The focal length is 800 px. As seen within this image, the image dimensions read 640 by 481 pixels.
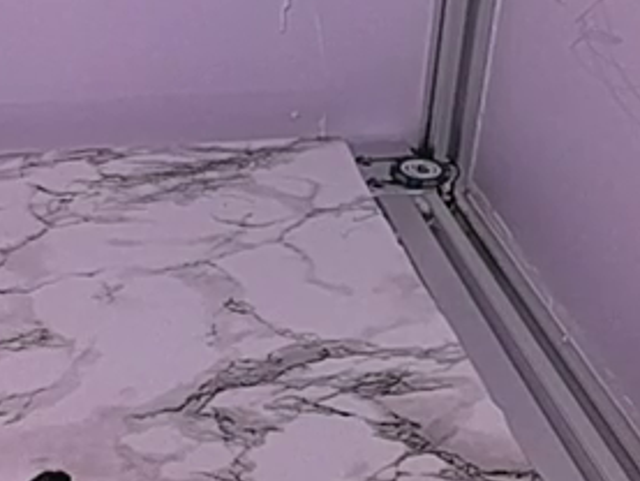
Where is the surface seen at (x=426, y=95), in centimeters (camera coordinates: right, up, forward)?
(7.2, 9.8, 53.5)

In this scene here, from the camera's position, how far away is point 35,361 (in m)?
0.323

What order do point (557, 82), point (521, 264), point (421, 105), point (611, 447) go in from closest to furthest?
1. point (611, 447)
2. point (557, 82)
3. point (521, 264)
4. point (421, 105)

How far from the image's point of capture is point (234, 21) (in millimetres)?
478

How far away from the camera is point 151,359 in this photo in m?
0.330

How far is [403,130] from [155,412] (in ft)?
1.007

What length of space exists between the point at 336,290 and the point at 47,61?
0.234 metres

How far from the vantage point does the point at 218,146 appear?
1.638ft

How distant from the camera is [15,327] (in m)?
0.340

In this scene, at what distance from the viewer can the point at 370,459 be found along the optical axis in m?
0.290

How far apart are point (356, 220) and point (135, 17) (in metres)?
0.182

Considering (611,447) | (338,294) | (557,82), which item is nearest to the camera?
(611,447)

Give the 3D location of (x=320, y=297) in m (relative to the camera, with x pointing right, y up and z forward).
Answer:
(0.000, -0.026, 0.375)

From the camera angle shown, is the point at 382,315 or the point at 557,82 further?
the point at 557,82

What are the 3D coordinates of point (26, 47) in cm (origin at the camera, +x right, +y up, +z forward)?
(-18.1, 11.2, 45.6)

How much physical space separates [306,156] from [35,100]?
0.175 meters

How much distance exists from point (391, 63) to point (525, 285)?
0.178 m

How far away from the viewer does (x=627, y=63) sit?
0.342 metres

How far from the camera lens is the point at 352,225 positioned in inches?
16.82

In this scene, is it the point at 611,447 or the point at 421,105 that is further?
the point at 421,105

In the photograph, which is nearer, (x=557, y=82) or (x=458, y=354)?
(x=458, y=354)

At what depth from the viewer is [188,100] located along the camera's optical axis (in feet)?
1.635

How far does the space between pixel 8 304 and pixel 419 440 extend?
0.195 meters
